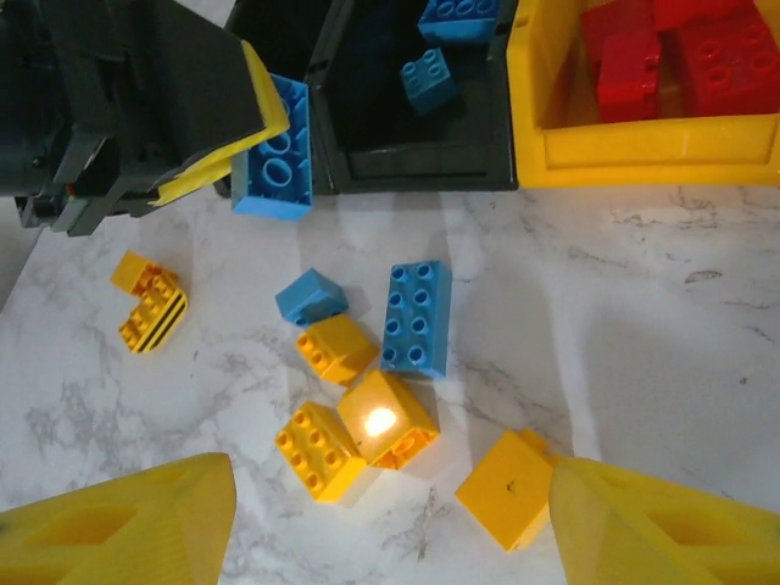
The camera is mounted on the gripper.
Rotate the picture so its right edge becomes the top. Is the flat yellow brick at [510, 489] now below or above the small blue brick at [311, 296]?
above

If y coordinates were measured upward from the bottom edge of the photo, which of the flat yellow brick at [510, 489] or the long blue brick at [417, 316] would have the larger y?
the long blue brick

If a cover slid in from the right edge of the image, would the flat yellow brick at [510, 489] be hidden after or before the small blue brick at [311, 296]?
before

If y coordinates were measured upward from the bottom edge of the photo, which of the flat yellow brick at [510, 489] or the long blue brick at [417, 316] would have the smaller y?
the flat yellow brick

In a nearest-first ordering of the flat yellow brick at [510, 489] and the small blue brick at [311, 296] by distance from the camera, would placing the small blue brick at [311, 296] first be wrong or correct?
wrong

